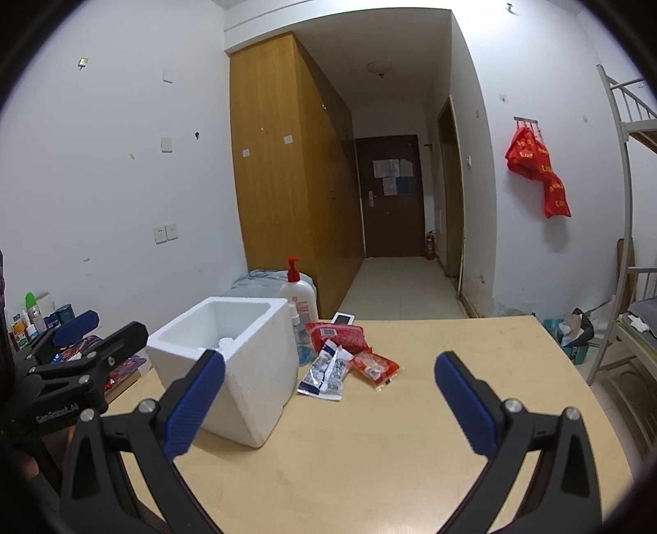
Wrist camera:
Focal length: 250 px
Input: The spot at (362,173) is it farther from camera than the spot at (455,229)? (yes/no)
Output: yes
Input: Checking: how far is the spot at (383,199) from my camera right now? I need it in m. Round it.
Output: 3.9 m
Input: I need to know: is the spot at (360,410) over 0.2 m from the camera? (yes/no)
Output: yes
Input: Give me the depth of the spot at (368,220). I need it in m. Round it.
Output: 4.1 m
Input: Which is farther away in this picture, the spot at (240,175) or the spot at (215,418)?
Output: the spot at (240,175)
